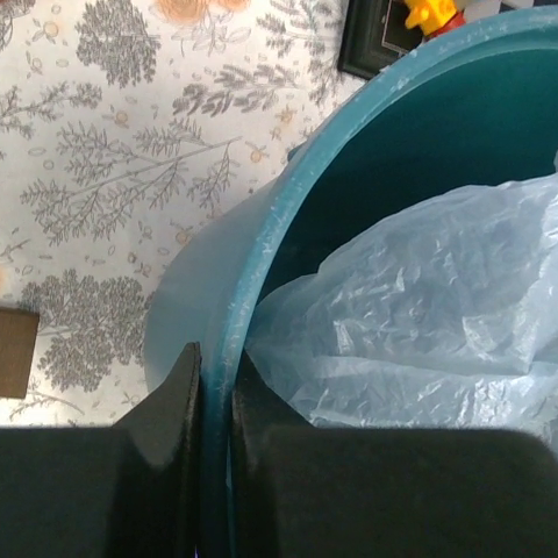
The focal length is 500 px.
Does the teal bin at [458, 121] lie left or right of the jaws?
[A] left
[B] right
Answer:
[B] right
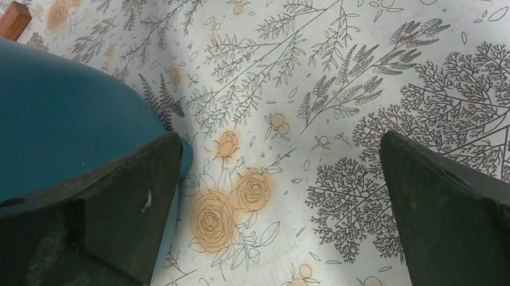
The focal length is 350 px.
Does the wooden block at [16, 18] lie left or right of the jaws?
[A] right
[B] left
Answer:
[B] left
